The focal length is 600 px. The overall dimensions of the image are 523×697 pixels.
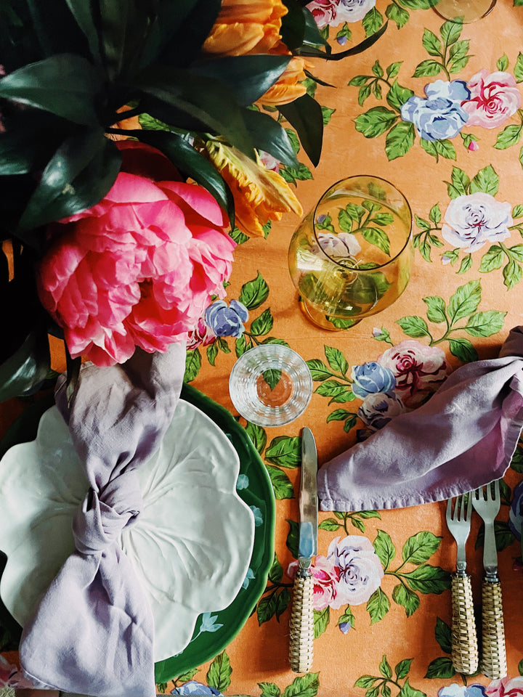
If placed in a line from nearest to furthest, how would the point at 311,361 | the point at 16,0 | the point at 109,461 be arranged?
the point at 16,0 < the point at 109,461 < the point at 311,361

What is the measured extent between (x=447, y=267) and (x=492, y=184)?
112mm

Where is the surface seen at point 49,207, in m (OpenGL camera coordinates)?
(-0.08, 0.05, -0.22)

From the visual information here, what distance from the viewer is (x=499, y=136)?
694 mm

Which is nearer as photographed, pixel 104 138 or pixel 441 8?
pixel 104 138

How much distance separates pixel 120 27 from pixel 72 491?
47 cm

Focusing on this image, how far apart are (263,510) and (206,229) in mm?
401

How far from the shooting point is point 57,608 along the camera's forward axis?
0.55 m

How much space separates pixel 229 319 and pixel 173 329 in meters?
0.37

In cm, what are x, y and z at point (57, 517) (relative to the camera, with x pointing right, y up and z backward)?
(-20, -17, -59)

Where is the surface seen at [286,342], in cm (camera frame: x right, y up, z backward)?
(3, 1, -66)

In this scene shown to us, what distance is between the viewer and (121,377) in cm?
57

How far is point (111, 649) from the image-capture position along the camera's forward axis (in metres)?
0.56

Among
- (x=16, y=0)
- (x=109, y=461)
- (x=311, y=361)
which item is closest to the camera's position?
(x=16, y=0)

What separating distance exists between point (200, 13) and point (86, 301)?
4.9 inches

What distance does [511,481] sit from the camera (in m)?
0.66

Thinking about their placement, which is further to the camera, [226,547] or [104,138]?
[226,547]

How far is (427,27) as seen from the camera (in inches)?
27.5

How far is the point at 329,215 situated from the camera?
24.3 inches

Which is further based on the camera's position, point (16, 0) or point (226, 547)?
point (226, 547)

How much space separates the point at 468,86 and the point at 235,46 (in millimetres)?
544

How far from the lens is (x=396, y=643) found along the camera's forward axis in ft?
2.09

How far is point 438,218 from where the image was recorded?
682 mm
